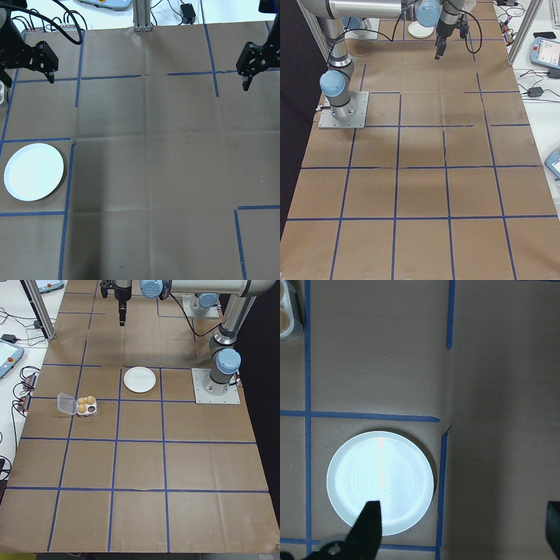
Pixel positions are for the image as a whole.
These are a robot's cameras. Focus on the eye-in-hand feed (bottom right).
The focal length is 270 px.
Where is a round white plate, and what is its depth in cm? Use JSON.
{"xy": [380, 482], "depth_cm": 47.4}
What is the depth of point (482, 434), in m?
0.465
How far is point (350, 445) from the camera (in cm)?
46.2
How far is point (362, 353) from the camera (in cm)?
45.5
